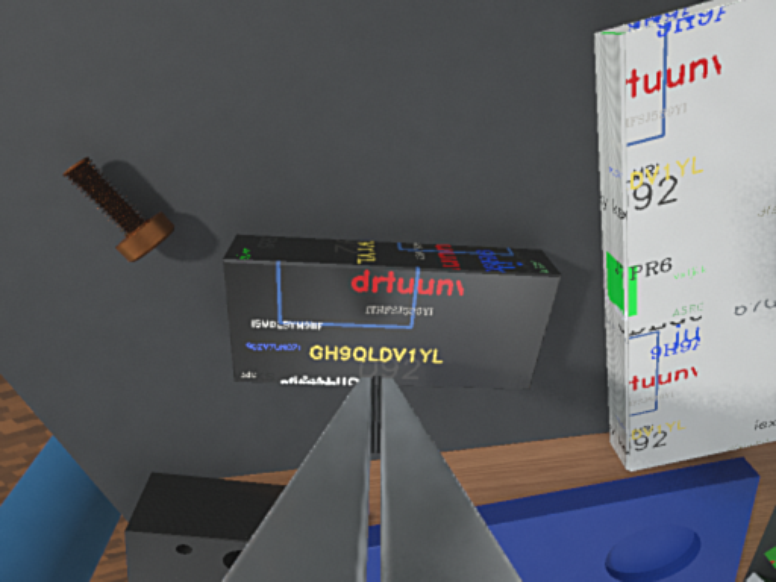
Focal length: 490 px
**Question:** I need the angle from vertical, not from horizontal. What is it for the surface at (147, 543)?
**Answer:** 90 degrees

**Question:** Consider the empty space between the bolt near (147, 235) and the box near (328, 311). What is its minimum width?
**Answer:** 19 millimeters

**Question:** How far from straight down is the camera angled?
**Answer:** 29 degrees

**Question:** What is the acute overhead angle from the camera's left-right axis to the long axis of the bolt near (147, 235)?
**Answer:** 57 degrees

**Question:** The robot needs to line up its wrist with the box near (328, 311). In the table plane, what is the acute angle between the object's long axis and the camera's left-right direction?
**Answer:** 4 degrees

